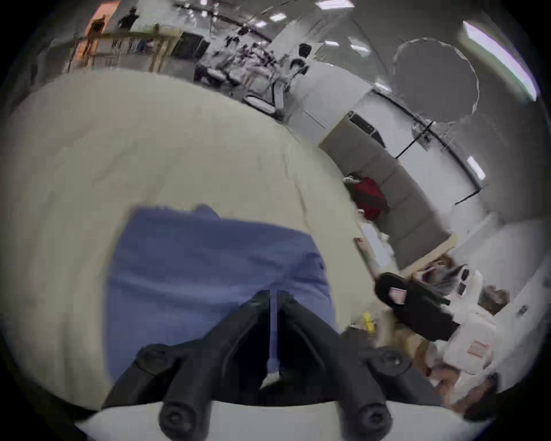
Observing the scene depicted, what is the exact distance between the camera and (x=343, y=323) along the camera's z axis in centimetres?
24.8

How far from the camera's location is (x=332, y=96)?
7.379 ft

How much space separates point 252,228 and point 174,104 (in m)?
0.472

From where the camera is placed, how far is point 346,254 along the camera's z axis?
1.328ft

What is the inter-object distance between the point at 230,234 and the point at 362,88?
3160 millimetres

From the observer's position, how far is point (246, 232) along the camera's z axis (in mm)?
222

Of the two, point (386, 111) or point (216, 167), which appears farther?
point (386, 111)

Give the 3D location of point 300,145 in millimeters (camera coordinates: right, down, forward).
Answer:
(140, -427, 847)

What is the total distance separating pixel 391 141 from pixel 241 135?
6.864 meters

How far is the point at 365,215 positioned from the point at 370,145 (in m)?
0.518

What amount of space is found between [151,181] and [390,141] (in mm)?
7167

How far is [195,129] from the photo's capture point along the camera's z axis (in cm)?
32.5

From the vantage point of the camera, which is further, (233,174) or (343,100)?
(343,100)

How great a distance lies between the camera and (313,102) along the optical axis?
2533mm

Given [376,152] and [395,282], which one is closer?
[395,282]

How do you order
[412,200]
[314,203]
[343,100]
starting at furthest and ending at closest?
[343,100], [412,200], [314,203]

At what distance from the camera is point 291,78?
1716 millimetres

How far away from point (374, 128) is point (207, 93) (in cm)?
421.3

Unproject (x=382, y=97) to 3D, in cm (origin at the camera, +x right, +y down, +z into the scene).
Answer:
(471.0, -543.2, 474.4)

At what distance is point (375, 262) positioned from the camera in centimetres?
51.2

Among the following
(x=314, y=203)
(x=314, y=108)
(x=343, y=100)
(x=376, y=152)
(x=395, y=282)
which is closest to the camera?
(x=395, y=282)

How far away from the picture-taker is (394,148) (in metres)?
4.711

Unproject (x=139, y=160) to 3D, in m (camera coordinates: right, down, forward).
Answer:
(-0.210, -0.094, 0.182)
